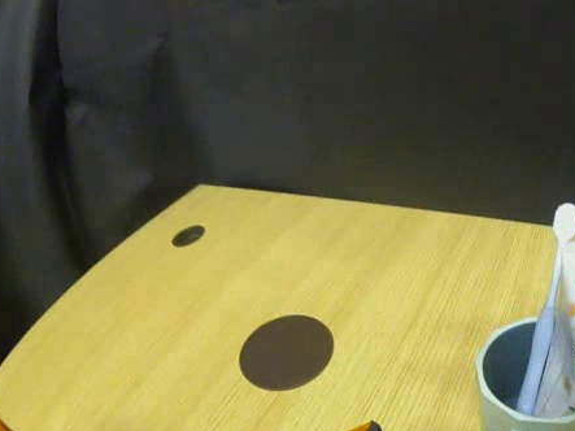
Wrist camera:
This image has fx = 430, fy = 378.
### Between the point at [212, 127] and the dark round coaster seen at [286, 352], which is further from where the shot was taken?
The point at [212, 127].

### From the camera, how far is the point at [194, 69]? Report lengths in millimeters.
646 millimeters.

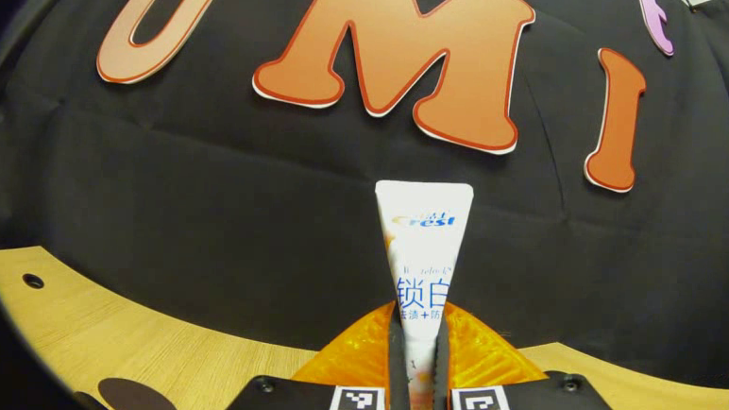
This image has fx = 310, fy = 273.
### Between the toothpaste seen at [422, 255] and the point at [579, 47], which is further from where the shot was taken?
The point at [579, 47].

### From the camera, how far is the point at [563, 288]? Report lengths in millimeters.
497 millimeters.

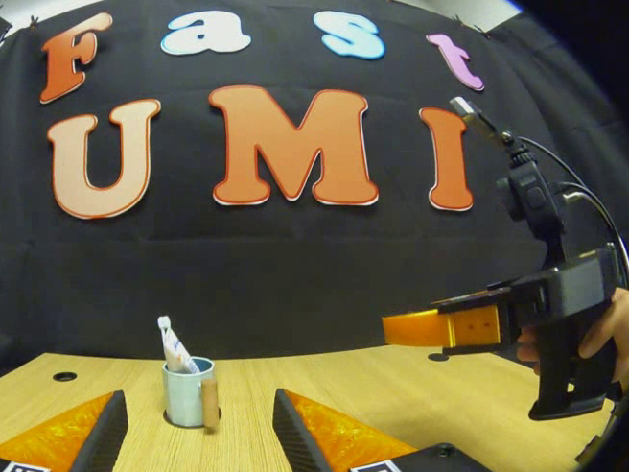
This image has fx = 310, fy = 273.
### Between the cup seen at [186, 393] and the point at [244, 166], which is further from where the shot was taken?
The point at [244, 166].

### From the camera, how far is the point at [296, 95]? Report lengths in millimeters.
611 millimeters.

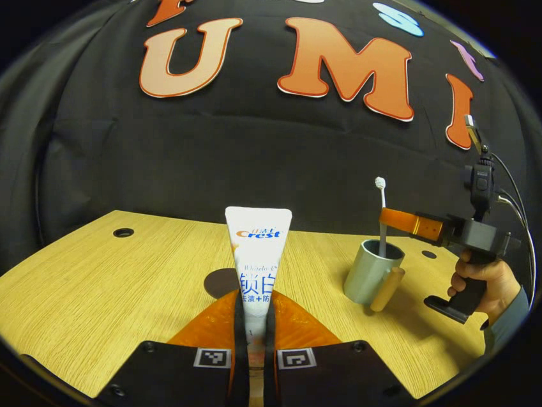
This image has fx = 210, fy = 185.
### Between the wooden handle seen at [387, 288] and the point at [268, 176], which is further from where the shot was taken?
The point at [268, 176].

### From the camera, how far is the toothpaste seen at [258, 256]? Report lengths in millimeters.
109 millimeters.

